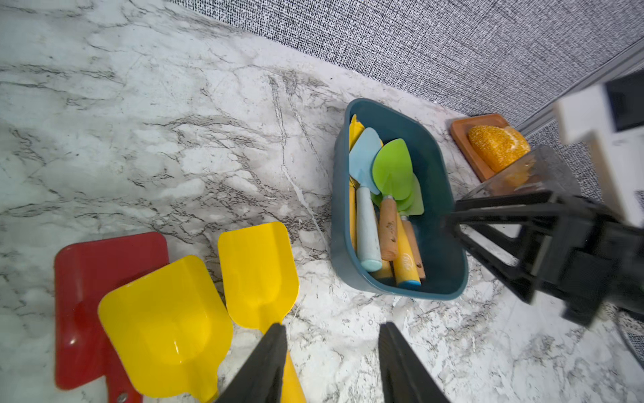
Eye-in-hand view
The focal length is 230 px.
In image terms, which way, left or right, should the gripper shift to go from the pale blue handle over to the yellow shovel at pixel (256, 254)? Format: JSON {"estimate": "left"}
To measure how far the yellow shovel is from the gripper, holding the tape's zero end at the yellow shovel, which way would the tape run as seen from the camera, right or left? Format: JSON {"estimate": "right"}
